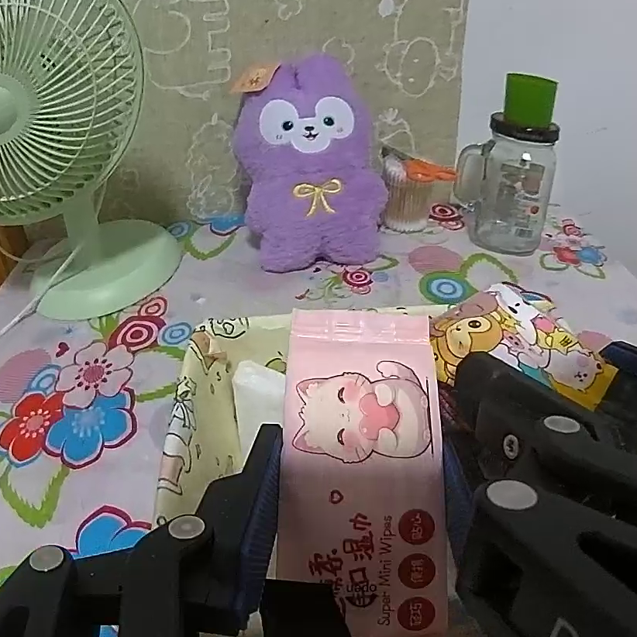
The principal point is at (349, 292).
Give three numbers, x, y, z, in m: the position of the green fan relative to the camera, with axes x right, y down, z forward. (-0.228, -0.161, 0.230)
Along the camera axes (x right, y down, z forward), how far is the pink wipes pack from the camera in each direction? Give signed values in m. (0.001, 0.049, 0.102)
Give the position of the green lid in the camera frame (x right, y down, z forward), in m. (0.163, -0.214, 0.404)
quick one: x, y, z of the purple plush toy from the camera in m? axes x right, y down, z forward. (-0.051, -0.169, 0.425)
